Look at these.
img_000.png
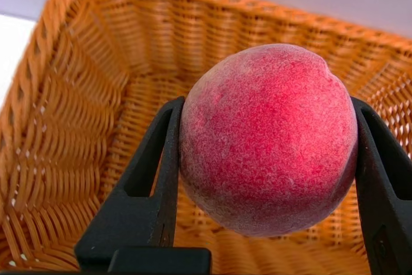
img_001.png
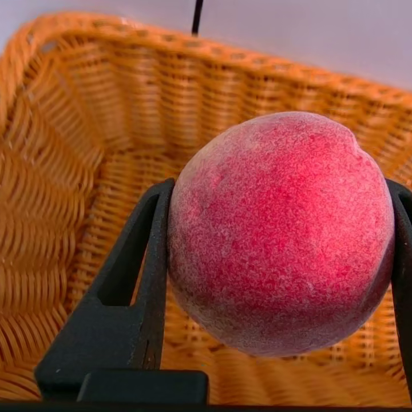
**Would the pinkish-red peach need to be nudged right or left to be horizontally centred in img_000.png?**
left

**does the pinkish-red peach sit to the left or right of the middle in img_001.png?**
right

